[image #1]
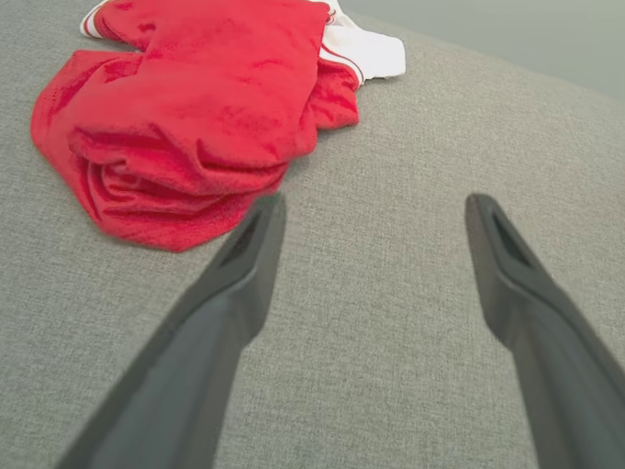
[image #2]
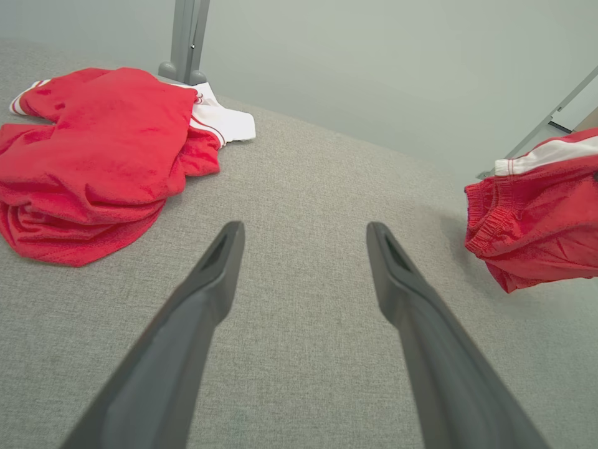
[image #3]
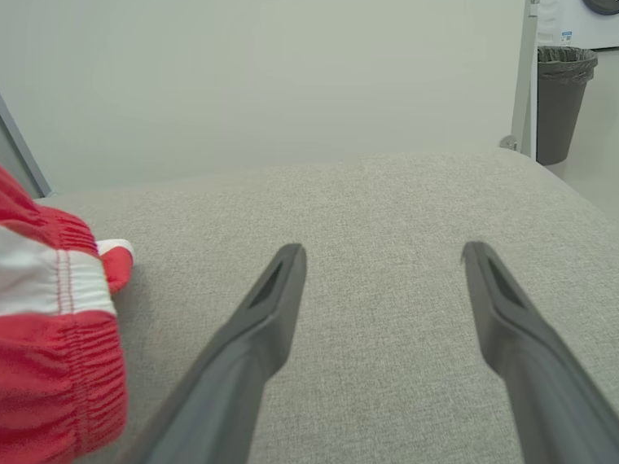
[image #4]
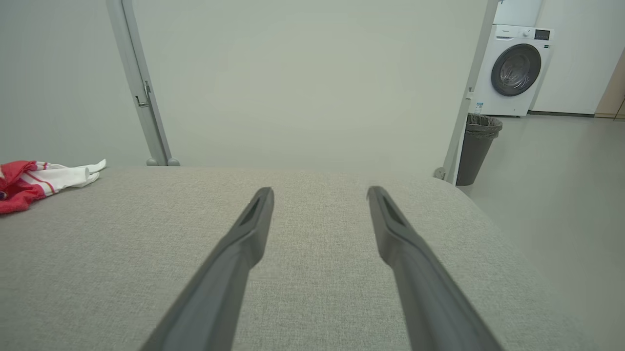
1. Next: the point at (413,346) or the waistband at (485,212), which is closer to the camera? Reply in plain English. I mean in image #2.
Of the point at (413,346) and the waistband at (485,212), the one in front from the camera's view is the point at (413,346).
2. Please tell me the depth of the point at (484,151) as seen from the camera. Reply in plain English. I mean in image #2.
Along the camera's viewing axis, the point at (484,151) is 914mm out.
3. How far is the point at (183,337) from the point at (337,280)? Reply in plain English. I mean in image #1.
The direct distance between the point at (183,337) and the point at (337,280) works out to 182mm.
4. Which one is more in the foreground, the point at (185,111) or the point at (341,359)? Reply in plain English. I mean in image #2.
Between the point at (185,111) and the point at (341,359), the one that comes first in depth is the point at (341,359).
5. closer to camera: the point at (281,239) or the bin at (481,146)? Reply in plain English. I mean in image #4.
Of the point at (281,239) and the bin at (481,146), nearest the camera position is the point at (281,239).
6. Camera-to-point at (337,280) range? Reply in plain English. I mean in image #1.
From where the picture was taken, the point at (337,280) is about 251mm away.
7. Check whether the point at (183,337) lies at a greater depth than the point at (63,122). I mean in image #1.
no
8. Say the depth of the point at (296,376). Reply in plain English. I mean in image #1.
By my estimate, the point at (296,376) is 228mm from the camera.
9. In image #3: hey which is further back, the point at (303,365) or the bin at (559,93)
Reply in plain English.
When the point at (303,365) and the bin at (559,93) are compared by camera distance, the farther is the bin at (559,93).
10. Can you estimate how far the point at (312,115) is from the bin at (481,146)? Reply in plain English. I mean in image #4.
The bin at (481,146) and the point at (312,115) are 879mm apart.
